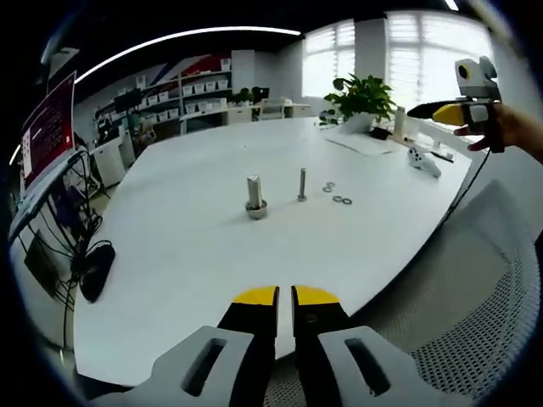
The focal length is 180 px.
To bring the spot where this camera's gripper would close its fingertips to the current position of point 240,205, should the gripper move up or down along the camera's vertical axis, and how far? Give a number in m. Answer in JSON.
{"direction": "up", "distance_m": 0.053}

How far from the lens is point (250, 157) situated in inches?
20.71

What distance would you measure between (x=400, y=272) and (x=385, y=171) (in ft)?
1.164

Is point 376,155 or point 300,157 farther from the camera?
point 376,155

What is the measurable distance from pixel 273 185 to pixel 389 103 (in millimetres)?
915

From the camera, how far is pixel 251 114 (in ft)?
9.252

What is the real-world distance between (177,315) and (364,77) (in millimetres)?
3214

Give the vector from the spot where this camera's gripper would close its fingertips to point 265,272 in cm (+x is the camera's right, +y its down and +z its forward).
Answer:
(-1.6, 3.0, 8.4)

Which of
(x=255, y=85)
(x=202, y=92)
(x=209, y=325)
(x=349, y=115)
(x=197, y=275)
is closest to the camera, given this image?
(x=209, y=325)

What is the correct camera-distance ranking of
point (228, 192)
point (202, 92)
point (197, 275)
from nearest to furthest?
point (197, 275) → point (228, 192) → point (202, 92)

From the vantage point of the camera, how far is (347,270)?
20.6 centimetres

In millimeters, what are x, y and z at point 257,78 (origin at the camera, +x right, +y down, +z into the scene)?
(-697, -3751, 4253)

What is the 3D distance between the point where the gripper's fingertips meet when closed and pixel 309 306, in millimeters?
49

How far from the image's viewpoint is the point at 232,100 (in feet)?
9.933

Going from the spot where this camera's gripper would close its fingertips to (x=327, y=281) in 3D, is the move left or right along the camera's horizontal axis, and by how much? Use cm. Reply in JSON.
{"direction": "right", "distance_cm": 5.7}

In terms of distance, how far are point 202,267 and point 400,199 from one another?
1.307ft

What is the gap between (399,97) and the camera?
1.740m

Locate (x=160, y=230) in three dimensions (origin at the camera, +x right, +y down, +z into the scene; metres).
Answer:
(-0.214, 0.042, 0.265)

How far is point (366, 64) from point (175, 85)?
4.600 m

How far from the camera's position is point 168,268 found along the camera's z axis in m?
0.204

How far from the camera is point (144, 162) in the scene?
0.583m

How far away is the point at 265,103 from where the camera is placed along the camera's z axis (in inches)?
109.41

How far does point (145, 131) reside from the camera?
112.35 inches

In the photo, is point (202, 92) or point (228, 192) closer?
point (228, 192)

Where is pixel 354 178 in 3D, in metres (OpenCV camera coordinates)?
(0.179, -0.069, 0.412)

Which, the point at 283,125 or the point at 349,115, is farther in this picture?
the point at 283,125

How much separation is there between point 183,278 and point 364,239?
0.855ft
